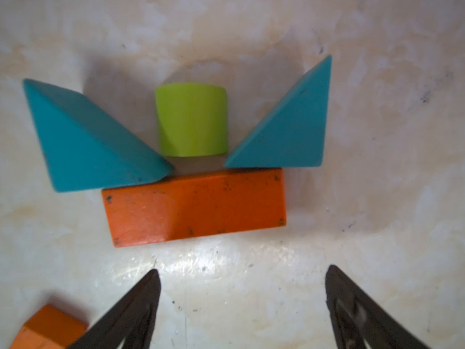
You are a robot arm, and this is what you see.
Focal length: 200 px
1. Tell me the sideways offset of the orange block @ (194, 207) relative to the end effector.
Left: 2.2 cm
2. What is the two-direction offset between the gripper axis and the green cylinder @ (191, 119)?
Left: 2.2 cm, up: 6.8 cm
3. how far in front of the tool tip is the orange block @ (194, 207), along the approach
1.8 cm
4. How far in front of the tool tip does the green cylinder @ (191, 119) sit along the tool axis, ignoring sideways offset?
2.7 cm
